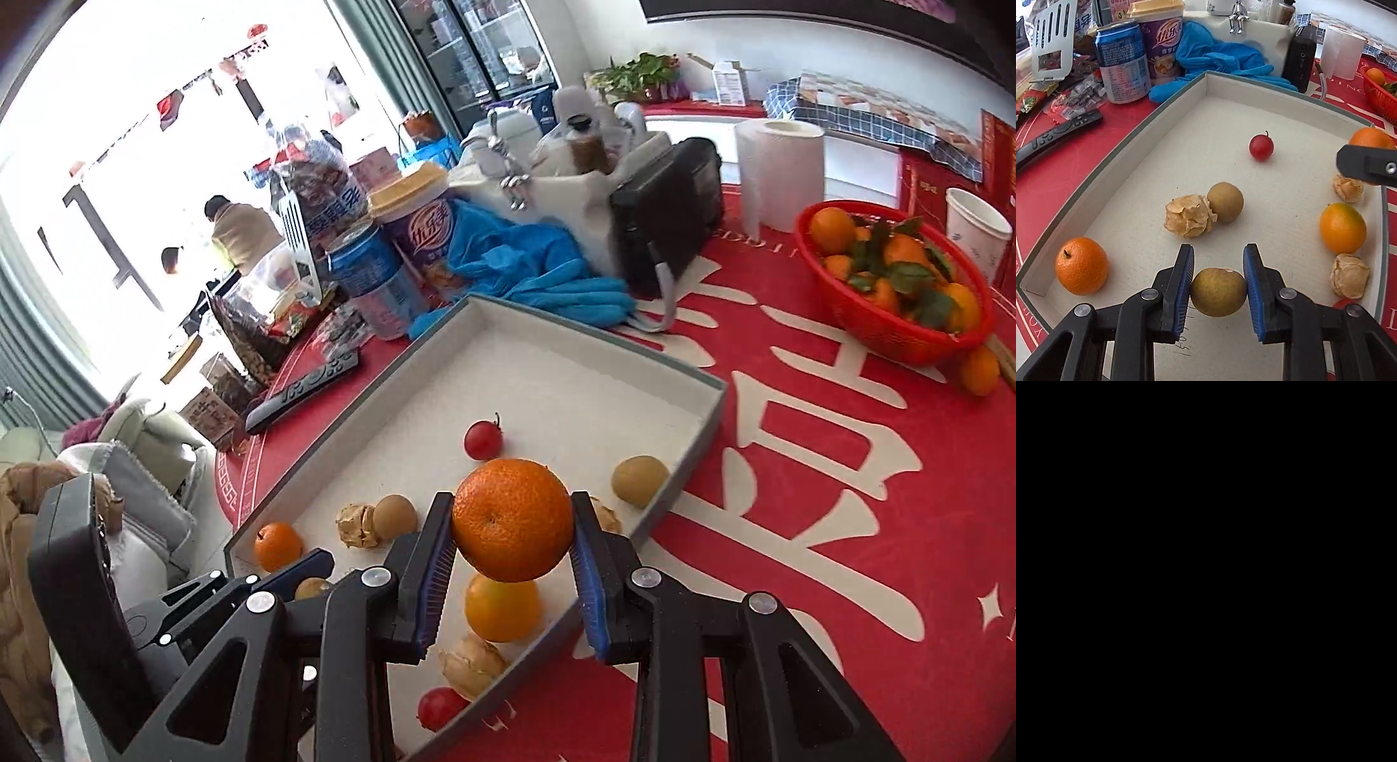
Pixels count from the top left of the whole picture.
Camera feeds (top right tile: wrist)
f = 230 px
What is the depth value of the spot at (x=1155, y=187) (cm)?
I'd estimate 17.6cm.

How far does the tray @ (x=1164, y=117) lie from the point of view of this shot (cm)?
20.2cm, roughly.

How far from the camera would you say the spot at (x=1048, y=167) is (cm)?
20.7cm, roughly.

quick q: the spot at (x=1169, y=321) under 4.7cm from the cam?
nope

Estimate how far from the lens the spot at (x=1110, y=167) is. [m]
The spot at (x=1110, y=167) sits about 0.159m away.

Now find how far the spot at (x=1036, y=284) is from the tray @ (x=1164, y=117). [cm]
Somewhere around 17.7cm.

